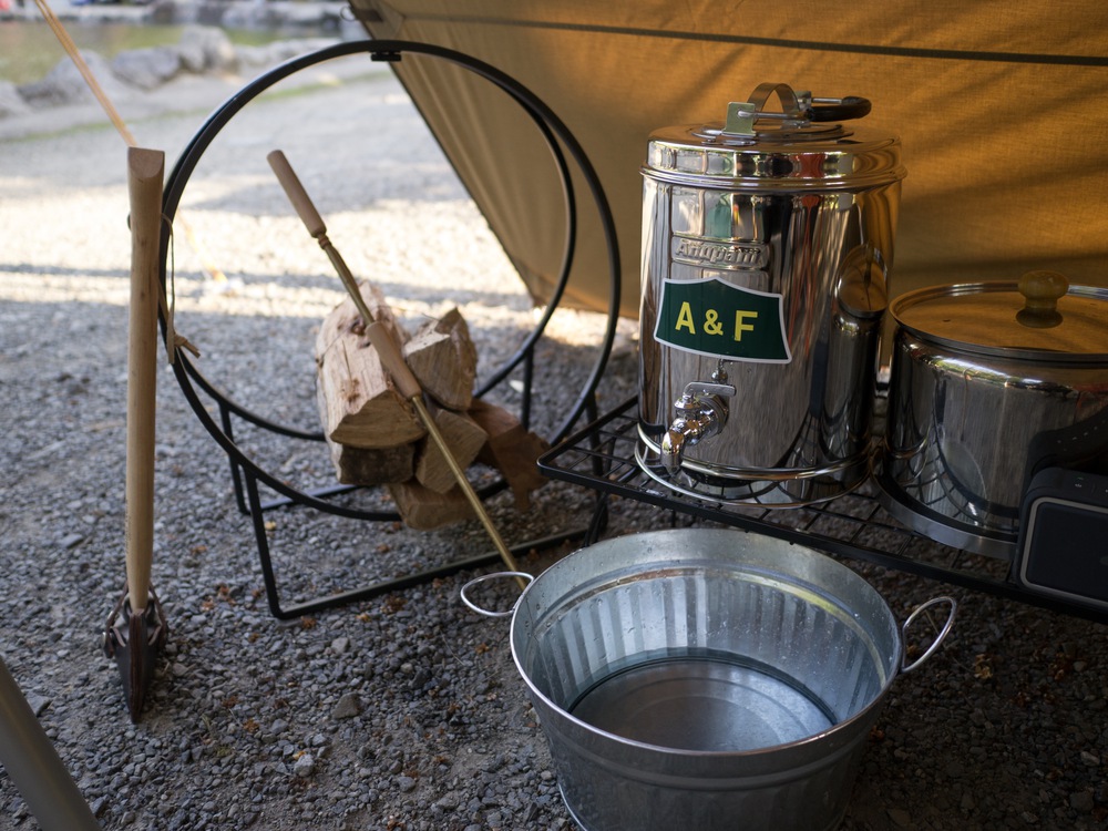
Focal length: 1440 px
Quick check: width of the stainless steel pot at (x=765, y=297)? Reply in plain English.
The real-world width of the stainless steel pot at (x=765, y=297) is close to 22 cm.
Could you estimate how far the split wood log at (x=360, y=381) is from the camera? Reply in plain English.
The photo places the split wood log at (x=360, y=381) at a depth of 165 cm.
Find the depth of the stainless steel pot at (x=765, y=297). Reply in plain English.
The distance from the camera to the stainless steel pot at (x=765, y=297) comes out to 128 cm.
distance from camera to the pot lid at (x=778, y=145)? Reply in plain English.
Relative to the camera, the pot lid at (x=778, y=145) sits at a depth of 126 cm.
